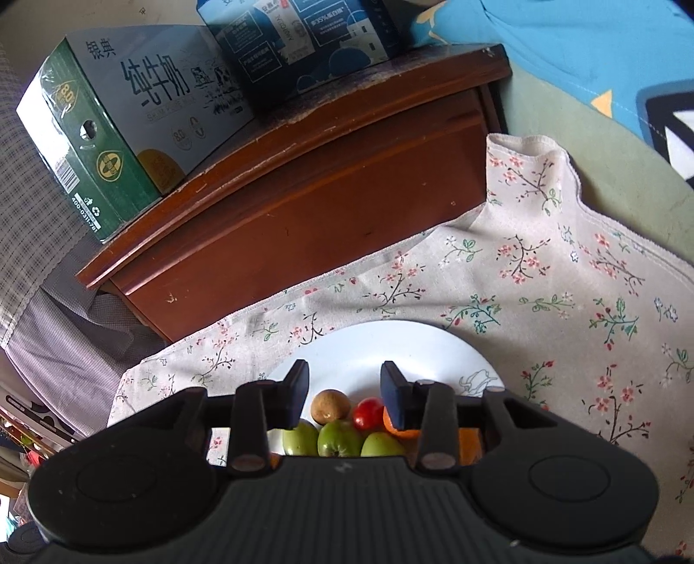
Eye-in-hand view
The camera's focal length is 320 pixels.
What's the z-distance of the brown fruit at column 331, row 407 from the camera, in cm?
20.1 cm

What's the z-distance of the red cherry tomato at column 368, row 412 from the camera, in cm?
18.9 cm

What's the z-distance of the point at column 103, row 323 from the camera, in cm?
45.9 cm

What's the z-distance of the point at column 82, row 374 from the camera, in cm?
46.0 cm

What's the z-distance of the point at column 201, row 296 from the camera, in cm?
33.4 cm

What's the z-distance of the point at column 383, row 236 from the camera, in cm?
30.6 cm

